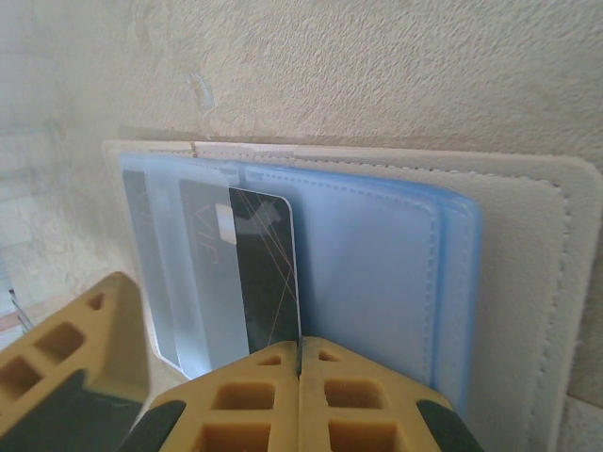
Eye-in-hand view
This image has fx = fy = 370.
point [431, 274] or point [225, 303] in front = point [431, 274]
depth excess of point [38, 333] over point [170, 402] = 38 mm
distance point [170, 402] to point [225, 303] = 52 mm
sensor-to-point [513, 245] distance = 63 mm
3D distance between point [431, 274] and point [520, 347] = 21 mm
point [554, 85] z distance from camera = 54 mm
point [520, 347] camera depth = 67 mm
